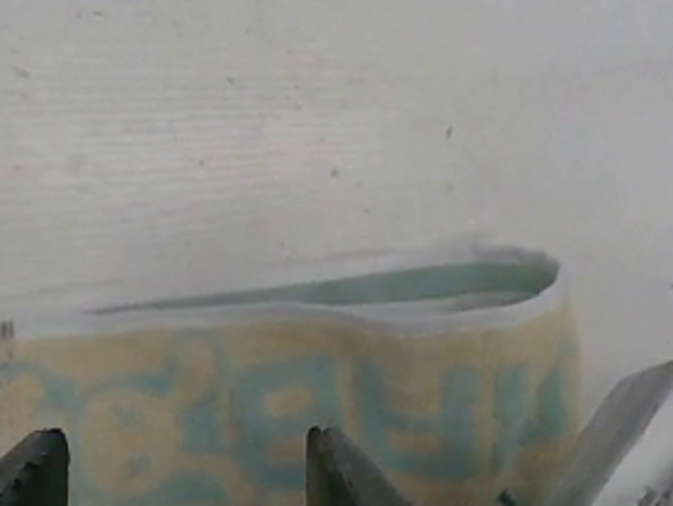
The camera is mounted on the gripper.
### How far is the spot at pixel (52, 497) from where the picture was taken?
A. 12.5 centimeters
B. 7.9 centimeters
A

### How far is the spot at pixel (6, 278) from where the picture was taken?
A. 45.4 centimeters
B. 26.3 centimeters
B

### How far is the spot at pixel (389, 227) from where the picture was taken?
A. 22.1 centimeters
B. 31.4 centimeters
B

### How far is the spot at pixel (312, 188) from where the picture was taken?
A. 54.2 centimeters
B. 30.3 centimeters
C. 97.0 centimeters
B

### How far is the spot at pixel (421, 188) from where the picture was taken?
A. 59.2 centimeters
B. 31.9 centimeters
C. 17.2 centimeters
B

